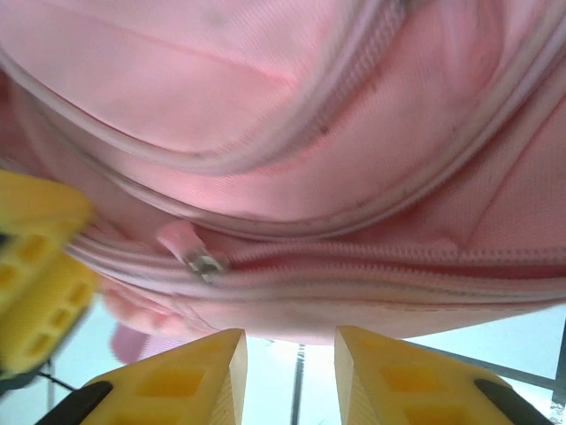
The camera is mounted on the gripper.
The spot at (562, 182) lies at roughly 86 mm from the camera.
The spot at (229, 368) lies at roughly 70 mm from the camera.
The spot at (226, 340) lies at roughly 81 mm from the camera.
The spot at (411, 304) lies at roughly 104 mm from the camera.
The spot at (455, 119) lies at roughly 93 mm from the camera.
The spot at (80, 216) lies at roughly 137 mm from the camera.
